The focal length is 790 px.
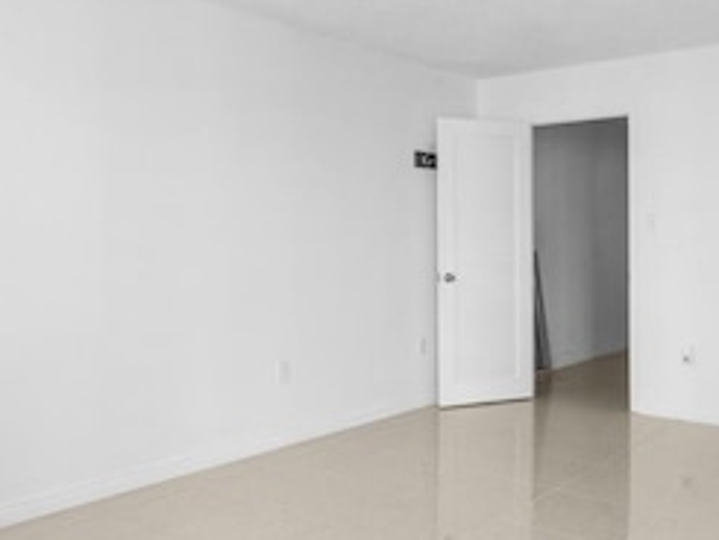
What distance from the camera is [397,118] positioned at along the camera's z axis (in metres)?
5.36

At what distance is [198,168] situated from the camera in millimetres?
4120

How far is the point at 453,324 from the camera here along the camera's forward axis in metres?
5.54

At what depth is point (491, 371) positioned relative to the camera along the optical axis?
5.69 metres

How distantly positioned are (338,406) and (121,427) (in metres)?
1.54

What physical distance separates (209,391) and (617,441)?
238 cm

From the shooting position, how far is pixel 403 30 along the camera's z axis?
4.66 metres

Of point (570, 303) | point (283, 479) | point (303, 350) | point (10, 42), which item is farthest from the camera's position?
point (570, 303)

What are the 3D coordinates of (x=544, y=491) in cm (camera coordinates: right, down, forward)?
(88, 104, 379)

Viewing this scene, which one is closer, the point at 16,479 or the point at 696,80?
the point at 16,479

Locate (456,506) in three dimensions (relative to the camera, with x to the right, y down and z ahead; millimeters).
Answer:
(442, 1060, 3618)

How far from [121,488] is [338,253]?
1897 millimetres

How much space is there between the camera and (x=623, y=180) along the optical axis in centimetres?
795

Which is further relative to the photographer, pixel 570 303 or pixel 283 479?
pixel 570 303

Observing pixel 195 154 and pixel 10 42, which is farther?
pixel 195 154

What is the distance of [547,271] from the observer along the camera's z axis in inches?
278

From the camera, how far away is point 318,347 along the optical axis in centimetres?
484

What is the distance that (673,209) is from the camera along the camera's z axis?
17.0 ft

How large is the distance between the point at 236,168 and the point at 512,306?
8.01 ft

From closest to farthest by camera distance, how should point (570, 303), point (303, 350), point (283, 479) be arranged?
point (283, 479)
point (303, 350)
point (570, 303)

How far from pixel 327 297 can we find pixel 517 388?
1777mm

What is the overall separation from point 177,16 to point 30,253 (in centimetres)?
142

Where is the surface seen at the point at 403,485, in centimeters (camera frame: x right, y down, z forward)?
(22, 105, 392)
